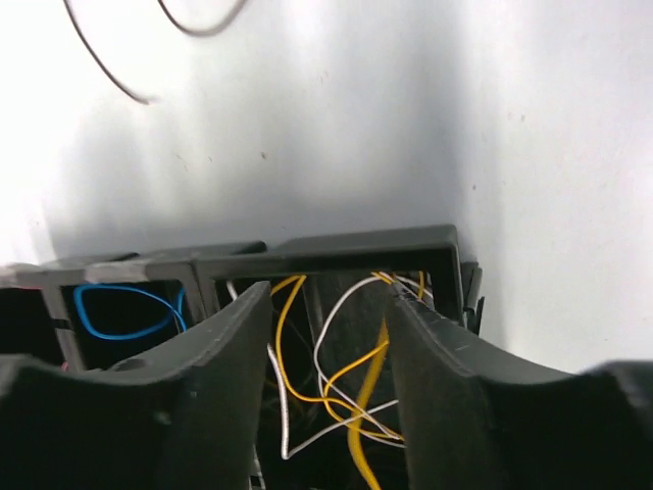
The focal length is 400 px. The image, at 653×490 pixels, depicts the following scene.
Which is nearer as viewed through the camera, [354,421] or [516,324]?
[516,324]

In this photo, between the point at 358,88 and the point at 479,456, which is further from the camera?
the point at 358,88

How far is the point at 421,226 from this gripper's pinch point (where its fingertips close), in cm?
9.2

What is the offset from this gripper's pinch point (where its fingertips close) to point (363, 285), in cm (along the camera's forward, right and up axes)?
(9.2, 2.1, -0.6)

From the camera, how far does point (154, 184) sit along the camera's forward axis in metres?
0.294

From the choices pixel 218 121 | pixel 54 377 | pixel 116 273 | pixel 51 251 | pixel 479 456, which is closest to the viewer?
pixel 54 377

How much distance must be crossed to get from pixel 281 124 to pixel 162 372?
19.6cm

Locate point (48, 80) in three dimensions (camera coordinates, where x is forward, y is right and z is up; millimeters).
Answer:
(311, -223, 132)

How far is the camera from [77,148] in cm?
31.8

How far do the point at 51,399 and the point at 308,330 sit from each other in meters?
0.228

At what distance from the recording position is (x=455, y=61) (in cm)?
19.4

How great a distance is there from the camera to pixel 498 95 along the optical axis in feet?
0.625

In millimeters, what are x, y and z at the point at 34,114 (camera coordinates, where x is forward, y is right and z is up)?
(328, -247, 111)

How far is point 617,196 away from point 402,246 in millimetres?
113

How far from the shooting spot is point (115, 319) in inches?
10.33

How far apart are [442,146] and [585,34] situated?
0.247ft

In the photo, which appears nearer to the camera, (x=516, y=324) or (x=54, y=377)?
(x=54, y=377)

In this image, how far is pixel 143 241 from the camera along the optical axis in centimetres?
31.3

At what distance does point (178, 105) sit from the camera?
26.8 centimetres

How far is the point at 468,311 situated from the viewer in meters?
0.150

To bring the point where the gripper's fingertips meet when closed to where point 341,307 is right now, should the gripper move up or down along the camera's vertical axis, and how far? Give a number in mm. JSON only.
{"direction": "down", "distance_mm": 21}

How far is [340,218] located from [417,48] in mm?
100

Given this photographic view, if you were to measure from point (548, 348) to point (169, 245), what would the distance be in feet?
0.859

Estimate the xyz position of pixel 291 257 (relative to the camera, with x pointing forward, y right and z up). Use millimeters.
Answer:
(168, -17, -4)

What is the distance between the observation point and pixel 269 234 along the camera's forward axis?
26.4 centimetres

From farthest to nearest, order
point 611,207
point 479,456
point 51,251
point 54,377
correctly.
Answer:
1. point 51,251
2. point 611,207
3. point 479,456
4. point 54,377

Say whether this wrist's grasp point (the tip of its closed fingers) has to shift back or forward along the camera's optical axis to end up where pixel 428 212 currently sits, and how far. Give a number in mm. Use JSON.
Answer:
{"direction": "forward", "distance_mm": 68}
